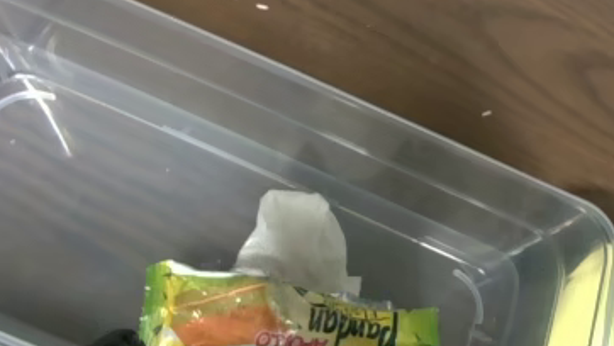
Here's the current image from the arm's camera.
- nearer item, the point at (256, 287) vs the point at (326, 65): The point at (256, 287)
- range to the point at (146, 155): 32 centimeters
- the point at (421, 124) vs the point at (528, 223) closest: The point at (528, 223)
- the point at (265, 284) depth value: 26 centimeters
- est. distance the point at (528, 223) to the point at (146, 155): 20 centimeters
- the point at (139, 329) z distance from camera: 27 centimeters
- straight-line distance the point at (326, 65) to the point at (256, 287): 16 centimeters
